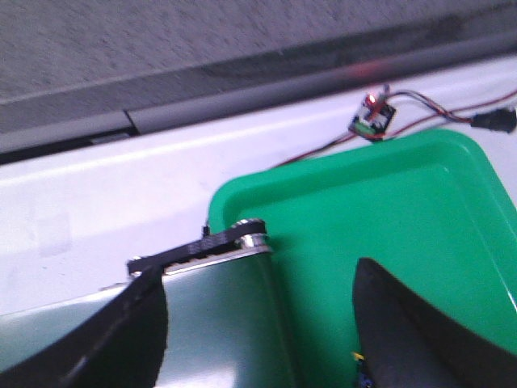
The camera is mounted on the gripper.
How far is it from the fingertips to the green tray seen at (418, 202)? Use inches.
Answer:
roughly 11.6 inches
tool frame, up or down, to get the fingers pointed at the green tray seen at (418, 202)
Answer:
down
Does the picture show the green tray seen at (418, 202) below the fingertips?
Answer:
no
